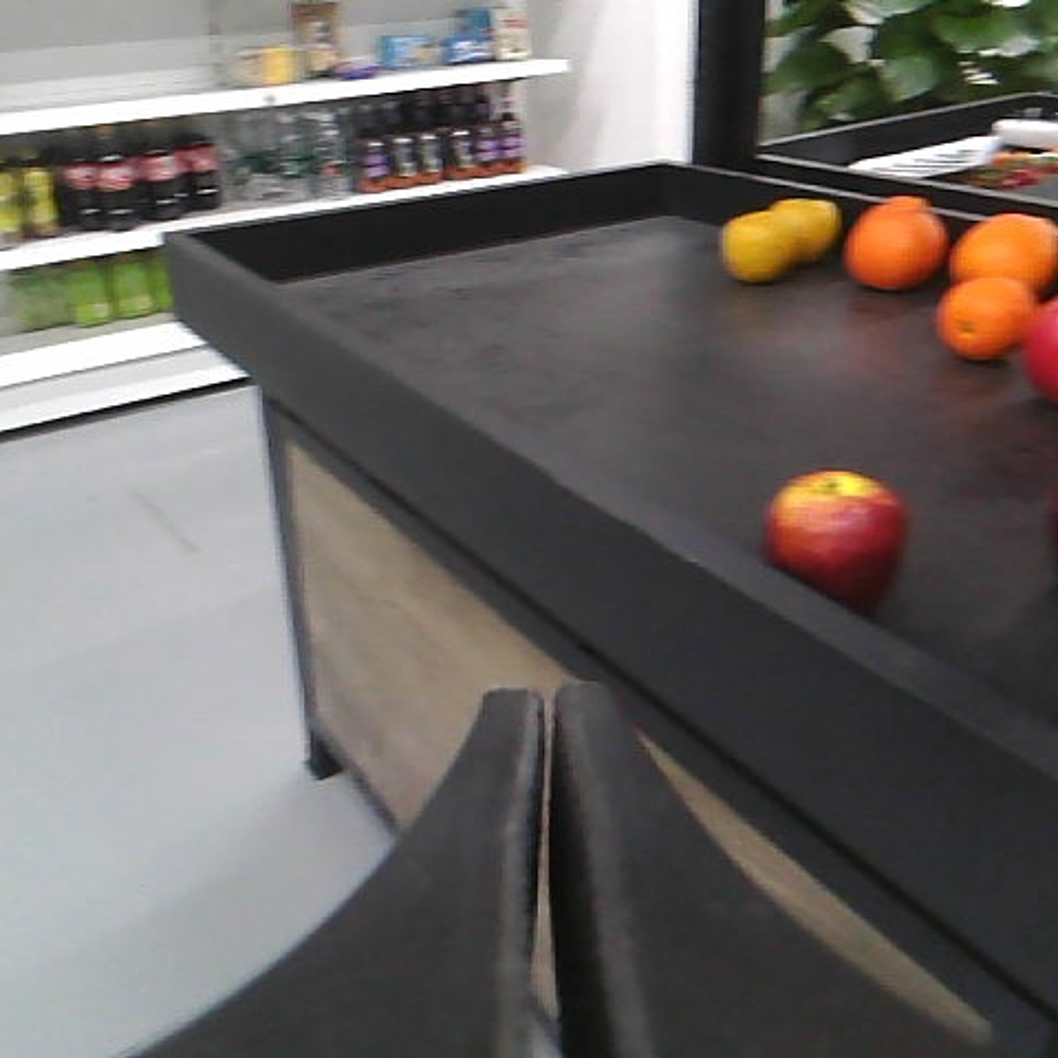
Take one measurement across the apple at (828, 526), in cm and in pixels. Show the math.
Real span ≈ 7.0 cm
Edge pixels: (775, 500), (897, 561)
Span in the image = √((897 − 775)² + (561 − 500)²) = 136 px
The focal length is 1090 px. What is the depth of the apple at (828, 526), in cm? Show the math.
Distance = focal length × real span / span in the image = 1090 × 7.0 / 136 = 56.1 cm
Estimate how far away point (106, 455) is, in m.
2.611
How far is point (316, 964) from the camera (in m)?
0.068
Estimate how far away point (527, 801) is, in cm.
9.1
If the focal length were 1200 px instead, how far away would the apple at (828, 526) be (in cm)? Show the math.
Distance = focal length × real span / span in the image = 1200 × 7.0 / 136 = 61.8 cm
